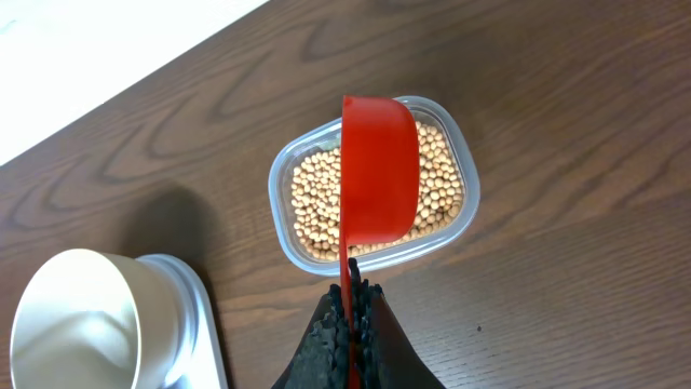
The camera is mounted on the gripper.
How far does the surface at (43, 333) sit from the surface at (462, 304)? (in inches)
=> 16.3 in
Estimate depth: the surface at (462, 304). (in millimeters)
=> 301 mm
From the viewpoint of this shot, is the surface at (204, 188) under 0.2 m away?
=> no
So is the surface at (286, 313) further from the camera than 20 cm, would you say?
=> yes
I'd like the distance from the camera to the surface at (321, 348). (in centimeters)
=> 7.0 cm
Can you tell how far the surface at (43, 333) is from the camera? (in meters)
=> 0.353 m
